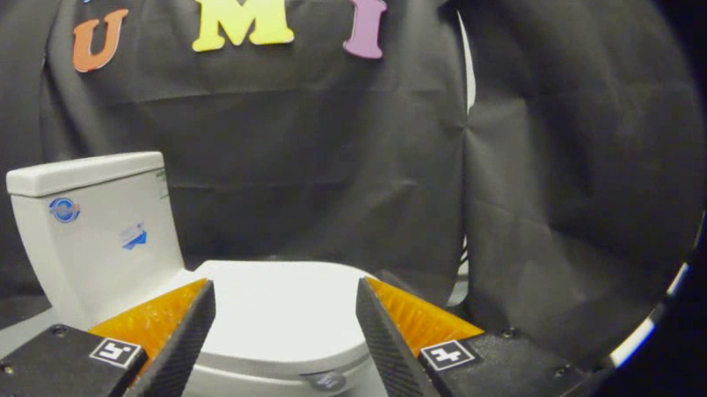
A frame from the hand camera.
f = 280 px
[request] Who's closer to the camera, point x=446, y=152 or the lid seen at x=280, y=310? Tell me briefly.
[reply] The lid seen at x=280, y=310 sits closer.
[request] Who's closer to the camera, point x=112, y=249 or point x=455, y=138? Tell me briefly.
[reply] Point x=112, y=249 sits closer.
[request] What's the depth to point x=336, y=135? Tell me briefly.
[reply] The camera is 0.931 m from point x=336, y=135.
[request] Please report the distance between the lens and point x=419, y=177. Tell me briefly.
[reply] Close to 0.966 m.
